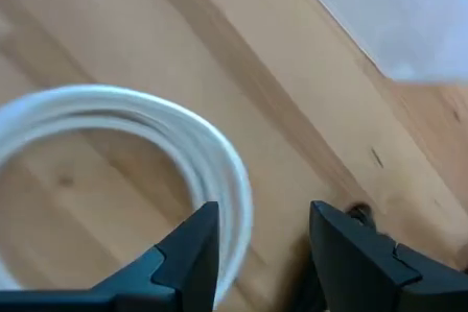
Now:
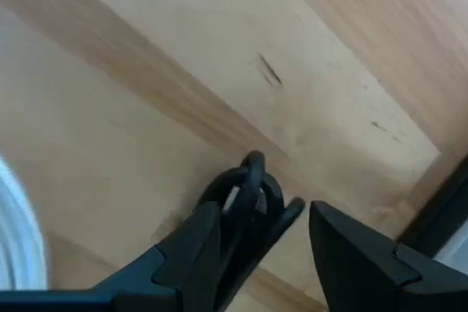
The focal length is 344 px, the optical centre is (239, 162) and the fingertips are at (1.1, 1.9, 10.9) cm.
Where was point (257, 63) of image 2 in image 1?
[369, 151]
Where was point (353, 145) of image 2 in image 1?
[421, 213]
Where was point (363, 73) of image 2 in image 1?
[430, 169]
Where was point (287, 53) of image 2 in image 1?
[387, 149]
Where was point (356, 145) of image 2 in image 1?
[423, 213]
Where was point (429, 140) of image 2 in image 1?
out of view
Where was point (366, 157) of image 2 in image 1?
[428, 222]
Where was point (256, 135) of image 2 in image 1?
[363, 193]
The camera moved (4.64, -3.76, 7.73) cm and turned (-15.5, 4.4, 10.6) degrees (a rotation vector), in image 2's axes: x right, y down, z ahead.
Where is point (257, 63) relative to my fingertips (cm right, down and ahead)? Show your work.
Same point in image 1: (369, 151)
Lens distortion: small
Corrected for the turn = (369, 151) rotated by (15.5, -4.4, -10.6) degrees = (333, 34)
Parallax in x = 333 - 257 = 76 px
Pixels from centre = 333 - 239 = 94 px
Depth = (focal length × move right - pixels from centre × move ahead) / parallax = (344 × 4.64 - 94 × 7.73) / 76 = (1596.16 - 726.62) / 76 = 869.54 / 76 = 11.4 cm
Right of the camera = (x - centre x) × depth / focal length = (257 - 239) × 11.4 / 344 = 0.6 cm
Down from the camera = (y - centre y) × depth / focal length = (63 - 162) × 11.4 / 344 = -3.3 cm
From the fingertips = (right, down, depth) - fingertips = (0.6, -3.3, 11.4) - (1.1, 1.9, 10.9) = (-0.5, -5.2, 0.5) cm
Would closing now pinch that exact spot? no
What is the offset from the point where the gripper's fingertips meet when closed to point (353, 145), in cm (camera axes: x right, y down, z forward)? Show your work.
Same point in image 1: (421, 213)
Lens distortion: small
Corrected for the turn = (421, 213) rotated by (15.5, -4.4, -10.6) degrees = (388, 89)
Parallax in y = 89 - 145 = -56 px
Pixels from centre = 89 - 162 = -73 px
Depth = (focal length × move down - pixels from centre × move ahead) / parallax = (344 × (-3.76) - (-73) × 7.73) / (-56) = (-1293.44 - (-564.29)) / (-56) = -729.15 / (-56) = 13.0 cm
Right of the camera = (x - centre x) × depth / focal length = (353 - 239) × 13.0 / 344 = 4.3 cm
Down from the camera = (y - centre y) × depth / focal length = (145 - 162) × 13.0 / 344 = -0.6 cm
From the fingertips = (right, down, depth) - fingertips = (4.3, -0.6, 13.0) - (1.1, 1.9, 10.9) = (3.2, -2.5, 2.1) cm
Would closing now pinch that exact spot? no
